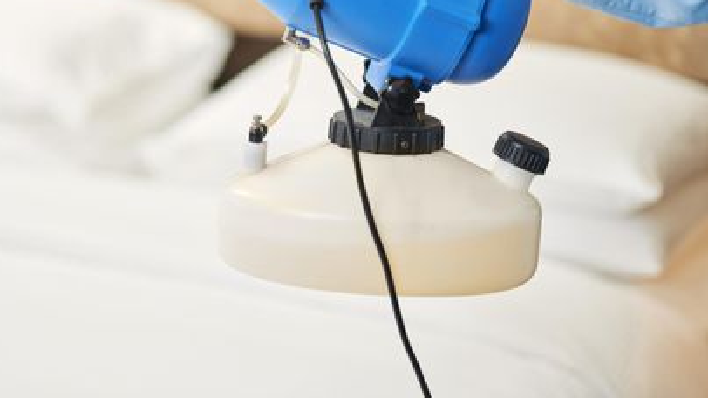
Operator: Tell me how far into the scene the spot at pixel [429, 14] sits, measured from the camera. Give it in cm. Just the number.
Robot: 171.1
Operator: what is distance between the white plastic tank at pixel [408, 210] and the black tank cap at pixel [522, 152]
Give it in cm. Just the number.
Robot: 12.0
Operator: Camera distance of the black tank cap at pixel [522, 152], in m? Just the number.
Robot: 1.752
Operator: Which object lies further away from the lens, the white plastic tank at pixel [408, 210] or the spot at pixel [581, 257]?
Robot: spot at pixel [581, 257]
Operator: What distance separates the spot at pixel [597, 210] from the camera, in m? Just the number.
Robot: 2.510
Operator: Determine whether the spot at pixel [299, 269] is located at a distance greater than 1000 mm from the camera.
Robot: yep
